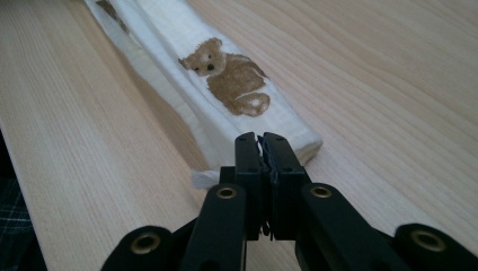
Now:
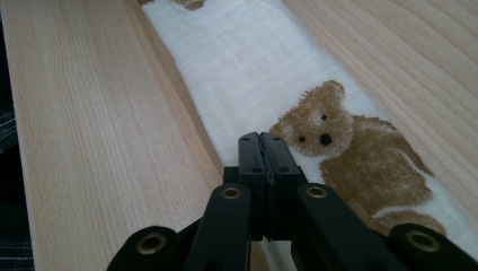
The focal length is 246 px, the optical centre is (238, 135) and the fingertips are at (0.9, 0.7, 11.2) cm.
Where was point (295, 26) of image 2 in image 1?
[191, 11]
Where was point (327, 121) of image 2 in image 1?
[212, 58]
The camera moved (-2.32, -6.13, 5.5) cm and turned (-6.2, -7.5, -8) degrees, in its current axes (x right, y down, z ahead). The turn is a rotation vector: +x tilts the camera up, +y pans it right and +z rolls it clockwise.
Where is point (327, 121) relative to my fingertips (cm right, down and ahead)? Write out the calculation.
In image 1: (212, 58)
Lens distortion: small
Without the rotation = (212, 58) rotated by (6.2, 7.5, 8) degrees = (257, 27)
Parallax in y = 27 - 121 = -94 px
Pixels from centre = 27 - 135 = -108 px
Depth = (focal length * move down - pixels from centre * move ahead) / parallax = (246 * (-6.13) - (-108) * 5.5) / (-94) = (-1507.98 - (-594)) / (-94) = -913.98 / (-94) = 9.7 cm
Right of the camera = (x - centre x) * depth / focal length = (327 - 238) * 9.7 / 246 = 3.5 cm
Down from the camera = (y - centre y) * depth / focal length = (121 - 135) * 9.7 / 246 = -0.6 cm
From the fingertips = (right, down, depth) - fingertips = (3.5, -0.6, 9.7) - (0.9, 0.7, 11.2) = (2.6, -1.3, -1.5) cm
Between the fingers? maybe
